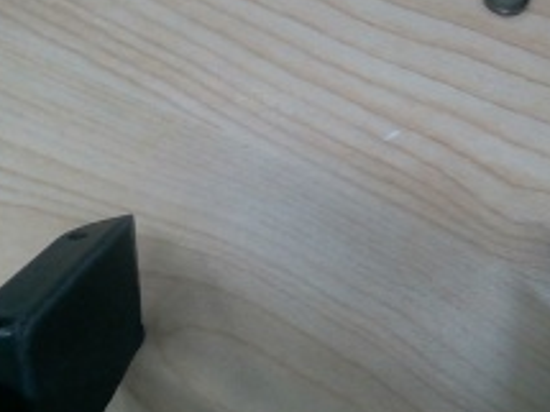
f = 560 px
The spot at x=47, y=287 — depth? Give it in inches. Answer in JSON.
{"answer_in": 2.7}
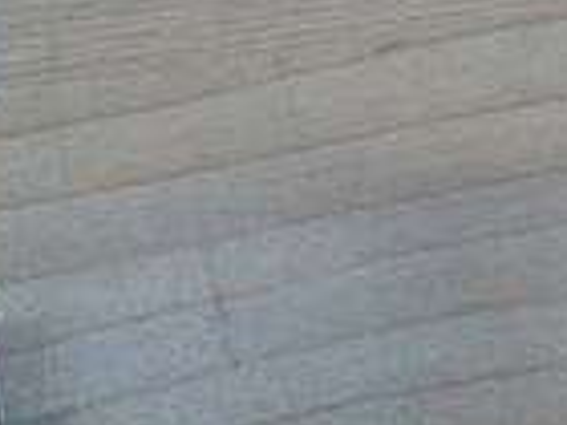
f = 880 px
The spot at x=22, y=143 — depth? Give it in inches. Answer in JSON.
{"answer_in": 4.8}
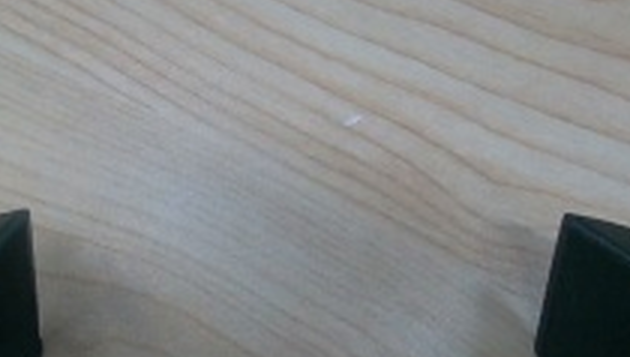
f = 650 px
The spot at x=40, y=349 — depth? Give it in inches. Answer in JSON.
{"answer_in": 3.8}
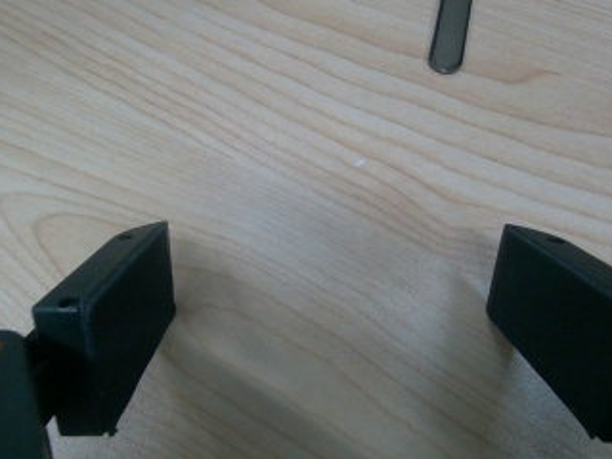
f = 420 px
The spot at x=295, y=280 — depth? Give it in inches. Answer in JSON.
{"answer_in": 4.2}
